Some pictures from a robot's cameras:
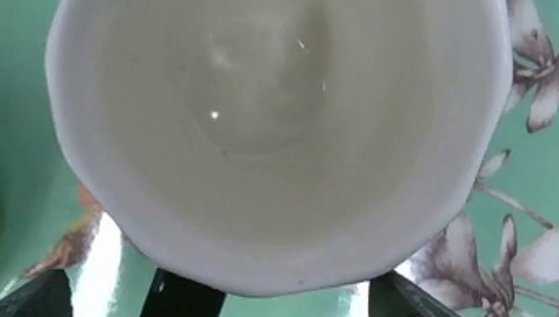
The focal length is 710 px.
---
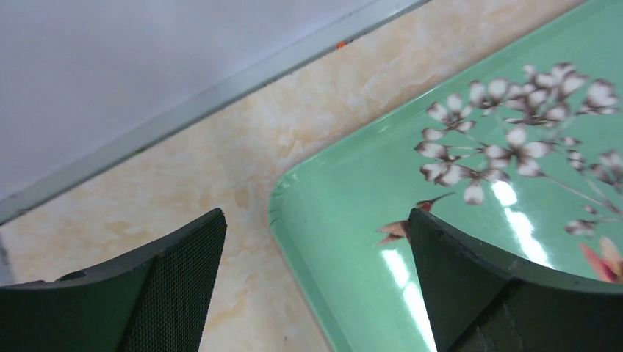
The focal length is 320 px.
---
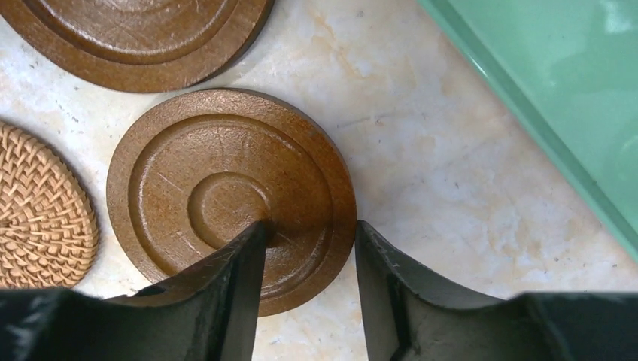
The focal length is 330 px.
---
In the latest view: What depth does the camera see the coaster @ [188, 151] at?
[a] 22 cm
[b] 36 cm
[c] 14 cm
[c] 14 cm
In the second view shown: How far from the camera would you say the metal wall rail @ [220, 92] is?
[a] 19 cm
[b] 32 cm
[b] 32 cm
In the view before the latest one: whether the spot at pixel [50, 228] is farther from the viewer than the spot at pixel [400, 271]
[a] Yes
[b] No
[a] Yes
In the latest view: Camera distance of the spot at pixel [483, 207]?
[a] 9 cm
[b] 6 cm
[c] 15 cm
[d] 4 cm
[c] 15 cm
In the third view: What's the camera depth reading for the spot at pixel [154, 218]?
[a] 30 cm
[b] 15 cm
[b] 15 cm
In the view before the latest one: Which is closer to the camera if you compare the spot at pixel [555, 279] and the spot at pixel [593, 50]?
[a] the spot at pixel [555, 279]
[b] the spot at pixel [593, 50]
[a] the spot at pixel [555, 279]
